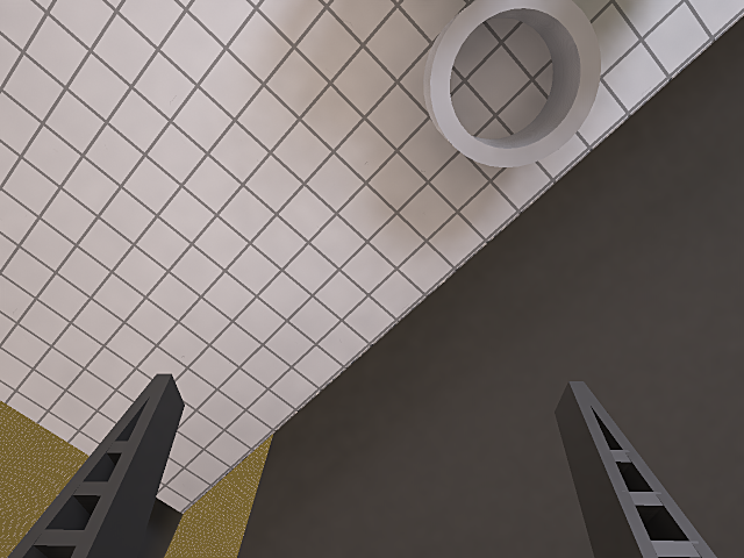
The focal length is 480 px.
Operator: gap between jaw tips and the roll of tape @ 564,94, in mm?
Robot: 256 mm.
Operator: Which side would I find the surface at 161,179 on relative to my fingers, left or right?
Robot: Left.
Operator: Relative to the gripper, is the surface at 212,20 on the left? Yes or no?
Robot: Yes.
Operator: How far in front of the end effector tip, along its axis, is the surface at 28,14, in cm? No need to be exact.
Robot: 27 cm.
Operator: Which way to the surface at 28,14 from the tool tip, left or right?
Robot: Left.
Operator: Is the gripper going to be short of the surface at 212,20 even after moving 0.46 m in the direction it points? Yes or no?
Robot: No.
